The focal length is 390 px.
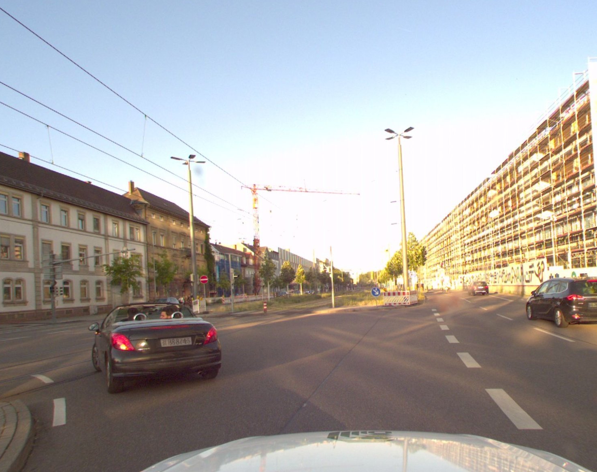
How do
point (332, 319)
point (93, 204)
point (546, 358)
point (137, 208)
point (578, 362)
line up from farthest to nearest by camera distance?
point (137, 208) > point (93, 204) > point (332, 319) > point (546, 358) > point (578, 362)

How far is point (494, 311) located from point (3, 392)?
18487 mm

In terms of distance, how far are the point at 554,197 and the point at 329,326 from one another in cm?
4119

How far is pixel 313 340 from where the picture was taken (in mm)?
11024

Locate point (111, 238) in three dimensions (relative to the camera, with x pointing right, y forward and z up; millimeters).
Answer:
(-22293, 52241, -690)

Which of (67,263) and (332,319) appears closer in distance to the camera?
(332,319)

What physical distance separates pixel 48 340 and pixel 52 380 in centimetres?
1081

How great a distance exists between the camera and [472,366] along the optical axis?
6.50 metres

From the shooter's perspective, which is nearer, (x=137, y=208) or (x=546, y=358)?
(x=546, y=358)

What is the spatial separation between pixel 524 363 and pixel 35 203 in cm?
4580

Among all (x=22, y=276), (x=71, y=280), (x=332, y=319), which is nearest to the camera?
(x=332, y=319)

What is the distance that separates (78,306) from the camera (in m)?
45.5

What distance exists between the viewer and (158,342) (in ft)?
20.4

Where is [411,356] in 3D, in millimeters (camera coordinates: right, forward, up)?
(2409, 7799, -2497)

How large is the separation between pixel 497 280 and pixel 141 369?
49.4m

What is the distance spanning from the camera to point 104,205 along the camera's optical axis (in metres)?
53.3

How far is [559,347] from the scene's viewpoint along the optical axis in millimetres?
7821

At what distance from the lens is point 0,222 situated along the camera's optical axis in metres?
37.9

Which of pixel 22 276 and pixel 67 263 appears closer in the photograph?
pixel 22 276

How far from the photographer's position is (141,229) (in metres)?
58.8

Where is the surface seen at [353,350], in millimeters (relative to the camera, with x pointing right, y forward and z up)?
(1352, 9021, -2689)

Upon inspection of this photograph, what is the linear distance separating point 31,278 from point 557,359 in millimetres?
44291

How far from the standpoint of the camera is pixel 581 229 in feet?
123
